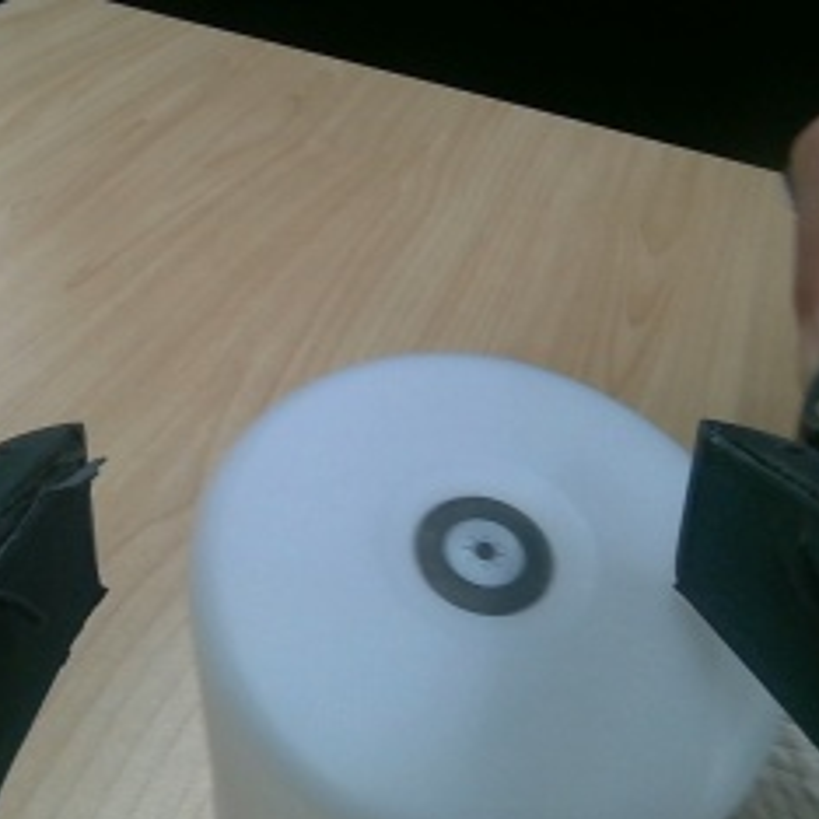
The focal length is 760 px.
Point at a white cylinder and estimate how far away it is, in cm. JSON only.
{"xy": [470, 684], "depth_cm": 9.4}
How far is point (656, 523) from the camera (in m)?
0.112
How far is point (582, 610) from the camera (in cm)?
10.2
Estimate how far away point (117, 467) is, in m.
0.263
